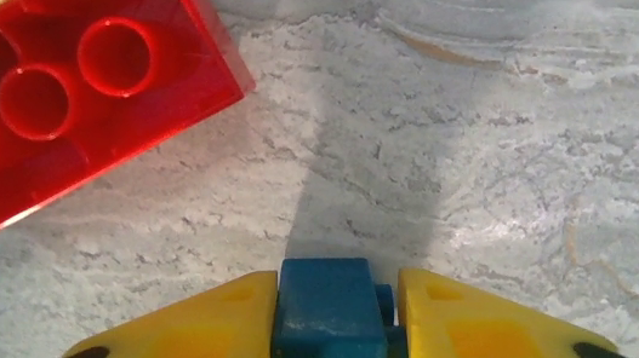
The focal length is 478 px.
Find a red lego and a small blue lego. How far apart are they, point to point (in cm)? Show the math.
Red lego: pixel (57, 89), depth ≈ 8.4 cm
Small blue lego: pixel (326, 331), depth ≈ 7.7 cm
Difference in the image plane ≈ 6.2 cm
Depth difference = 8.4 − 7.7 = 0.7 cm
Distance = √(difference in the image plane² + depth difference²) = √(6.2² + 0.7²) = 6.2 cm
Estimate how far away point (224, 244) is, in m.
0.11
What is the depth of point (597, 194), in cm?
10.6
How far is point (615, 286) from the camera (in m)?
0.11
